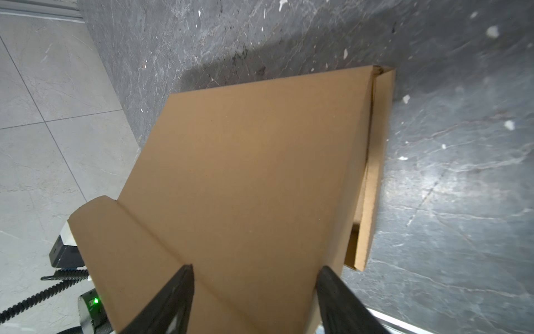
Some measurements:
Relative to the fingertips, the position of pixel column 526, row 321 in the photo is lower.
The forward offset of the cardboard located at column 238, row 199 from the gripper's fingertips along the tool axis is 4.7 centimetres.
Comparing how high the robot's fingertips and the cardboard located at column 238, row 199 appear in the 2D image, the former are lower.
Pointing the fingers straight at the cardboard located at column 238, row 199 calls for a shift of 1.5 centimetres to the left and 0.9 centimetres up.
